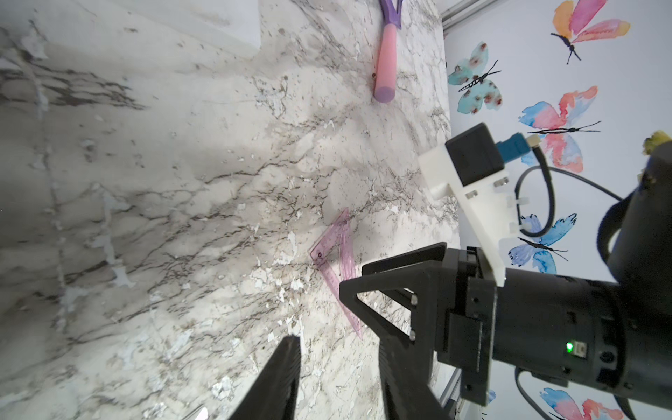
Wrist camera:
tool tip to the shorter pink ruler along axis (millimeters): 137
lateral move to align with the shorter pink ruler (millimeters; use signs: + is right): -4
